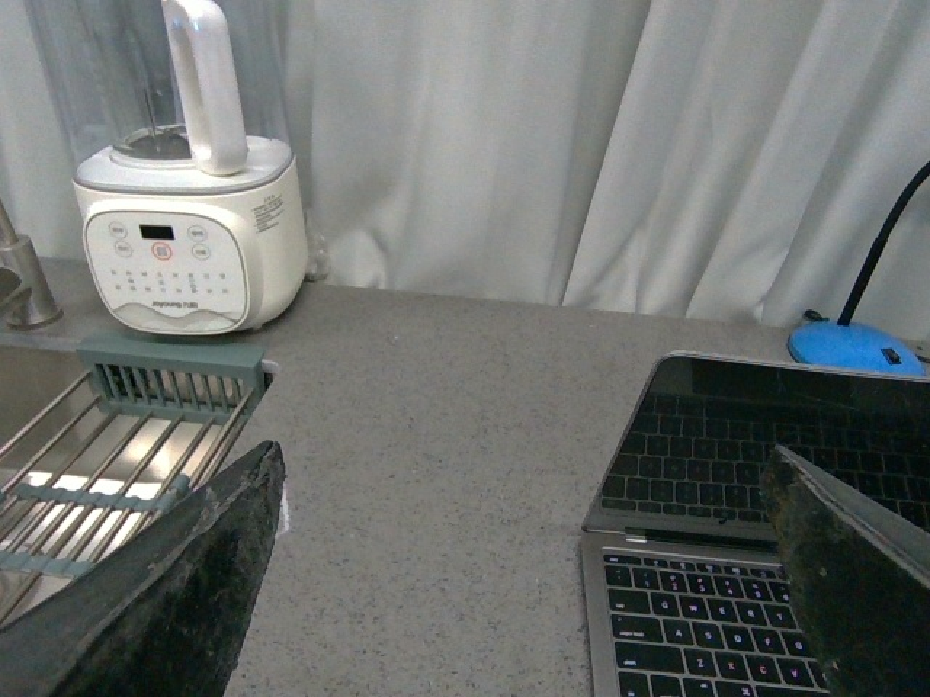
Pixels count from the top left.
Input: With 29cm more along my pointing direction, would I still be short of the laptop? Answer in JSON.
Output: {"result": false}
Input: Left or right: where is the laptop relative to the jaws? Answer in JSON.
Output: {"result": "right"}
Input: Looking through the wrist camera, do I go up or down to face the laptop head-on? Answer in JSON.
Output: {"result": "down"}
